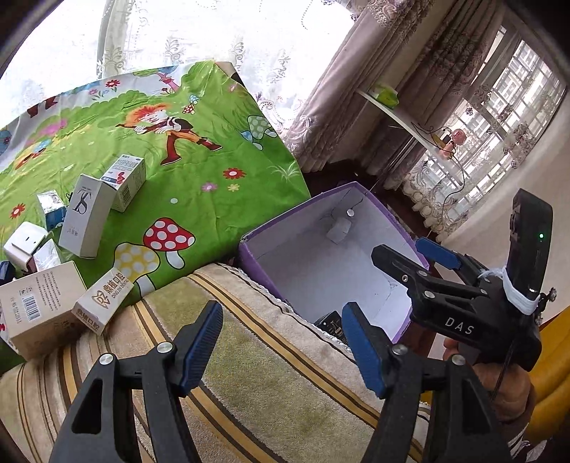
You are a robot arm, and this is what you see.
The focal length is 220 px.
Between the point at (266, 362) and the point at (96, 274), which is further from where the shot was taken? The point at (96, 274)
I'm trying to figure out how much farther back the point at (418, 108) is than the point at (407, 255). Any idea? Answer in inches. 25.9 inches
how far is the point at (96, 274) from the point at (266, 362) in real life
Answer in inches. 8.1 inches
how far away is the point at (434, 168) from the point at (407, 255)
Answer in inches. 56.4 inches
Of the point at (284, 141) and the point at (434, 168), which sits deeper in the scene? The point at (434, 168)
